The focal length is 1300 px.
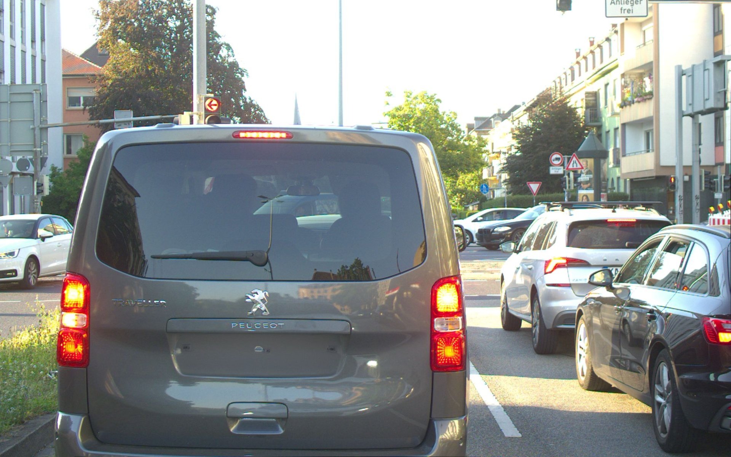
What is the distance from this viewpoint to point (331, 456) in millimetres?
5472

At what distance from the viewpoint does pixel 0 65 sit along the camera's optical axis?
72.8 meters

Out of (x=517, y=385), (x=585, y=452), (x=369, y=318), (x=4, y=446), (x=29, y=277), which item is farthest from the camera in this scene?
(x=29, y=277)

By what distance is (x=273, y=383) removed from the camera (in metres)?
5.50

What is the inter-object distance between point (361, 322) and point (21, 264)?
66.2 ft

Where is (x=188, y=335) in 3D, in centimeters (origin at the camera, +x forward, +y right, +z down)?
(549, -74, 47)

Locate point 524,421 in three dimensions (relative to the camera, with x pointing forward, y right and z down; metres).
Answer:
(9.55, 1.18, 1.43)

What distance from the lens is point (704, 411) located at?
752cm

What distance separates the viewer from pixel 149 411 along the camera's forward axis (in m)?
5.49

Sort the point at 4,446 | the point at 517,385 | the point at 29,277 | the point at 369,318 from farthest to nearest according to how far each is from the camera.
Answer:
1. the point at 29,277
2. the point at 517,385
3. the point at 4,446
4. the point at 369,318

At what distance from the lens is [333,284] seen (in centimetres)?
552

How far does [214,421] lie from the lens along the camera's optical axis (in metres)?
5.48

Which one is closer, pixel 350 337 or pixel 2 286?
pixel 350 337

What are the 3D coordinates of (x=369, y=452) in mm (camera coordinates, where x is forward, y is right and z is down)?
(5494, 28, 956)

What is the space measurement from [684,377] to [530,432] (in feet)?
4.88

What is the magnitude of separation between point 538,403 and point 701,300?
269 cm

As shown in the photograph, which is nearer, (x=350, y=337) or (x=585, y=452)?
(x=350, y=337)

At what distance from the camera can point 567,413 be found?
9981mm

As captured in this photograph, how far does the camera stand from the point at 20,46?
76.4 m

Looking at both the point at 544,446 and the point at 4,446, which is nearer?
the point at 4,446

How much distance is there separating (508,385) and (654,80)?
64238 millimetres

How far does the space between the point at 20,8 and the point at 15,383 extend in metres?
70.2

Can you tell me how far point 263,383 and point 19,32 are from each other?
74.2m
